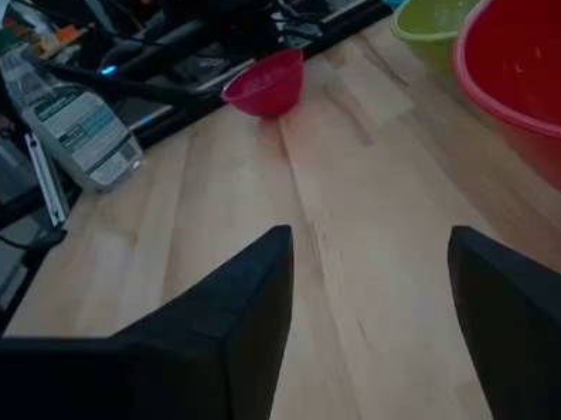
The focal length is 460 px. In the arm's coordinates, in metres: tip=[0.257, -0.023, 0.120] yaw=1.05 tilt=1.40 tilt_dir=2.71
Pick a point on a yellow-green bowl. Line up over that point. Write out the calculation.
Yellow-green bowl: at (427, 21)
Where the gripper would land: below the picture
Offset right in the picture ≈ 0.060 m
Offset up in the picture ≈ 0.377 m
Picture right, in the arm's axes = (cos(yaw), sin(yaw)) = (cos(1.05), sin(1.05)) = (0.498, 0.867)
Picture up, in the arm's axes = (-sin(yaw), cos(yaw)) = (-0.867, 0.498)
Move = offset right × picture right + offset up × picture up = 0.060 × (0.498, 0.867) + 0.377 × (-0.867, 0.498) = (-0.297, 0.240) m
Target = tip + move = (0.257, -0.023) + (-0.297, 0.240) = (-0.040, 0.217) m
Distance to move = √((-0.297)² + 0.240²) = 0.382 m
Lined up already (within 0.02 m)? 0.382 ≥ 0.02, so no
